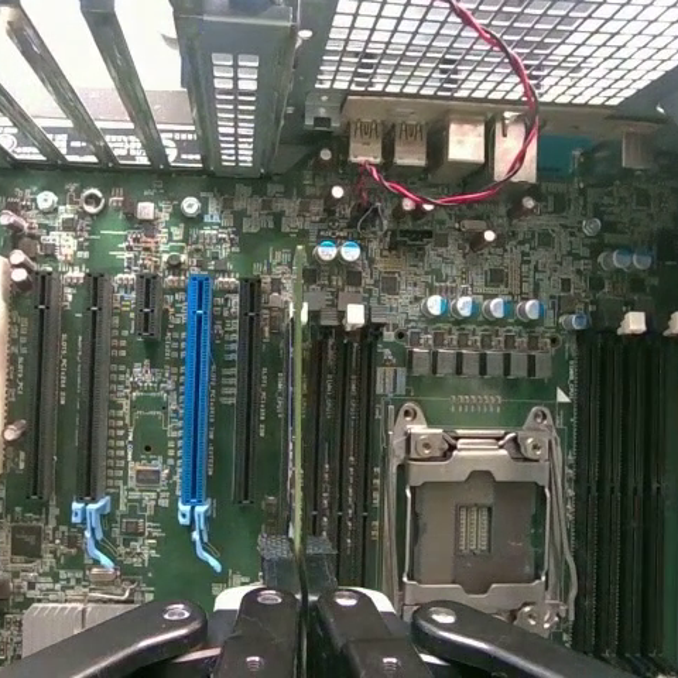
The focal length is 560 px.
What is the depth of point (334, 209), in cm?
23.2
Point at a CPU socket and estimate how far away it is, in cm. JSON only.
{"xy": [473, 516], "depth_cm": 22.9}
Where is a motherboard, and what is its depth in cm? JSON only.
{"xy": [143, 466], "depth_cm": 22.5}
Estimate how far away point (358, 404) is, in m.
0.23
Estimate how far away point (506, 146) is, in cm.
20.6
